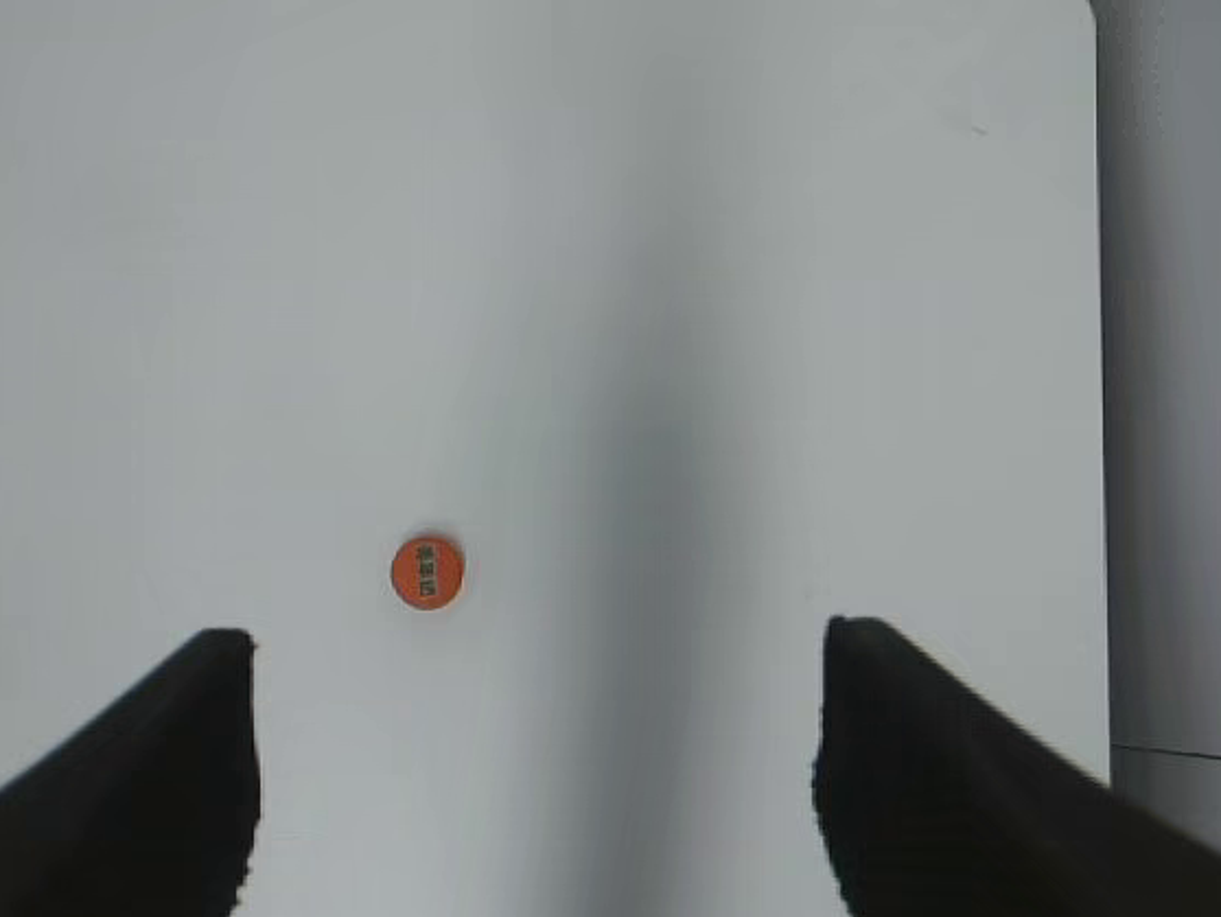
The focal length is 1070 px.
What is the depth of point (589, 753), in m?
0.425
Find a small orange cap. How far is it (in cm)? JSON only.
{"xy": [427, 570], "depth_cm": 42.8}
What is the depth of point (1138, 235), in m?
0.478
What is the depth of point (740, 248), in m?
0.459
